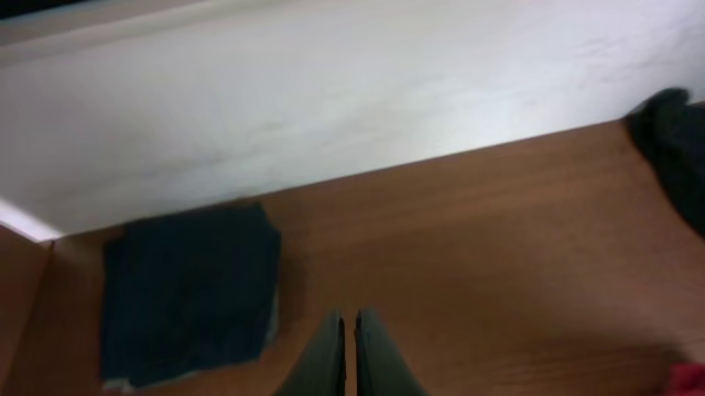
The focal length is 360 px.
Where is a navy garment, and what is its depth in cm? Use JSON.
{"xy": [192, 262], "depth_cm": 57.9}
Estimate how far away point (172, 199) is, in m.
0.69
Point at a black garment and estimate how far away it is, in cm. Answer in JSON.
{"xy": [666, 122], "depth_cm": 64.9}
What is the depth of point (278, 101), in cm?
54.7
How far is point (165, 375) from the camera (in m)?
0.50
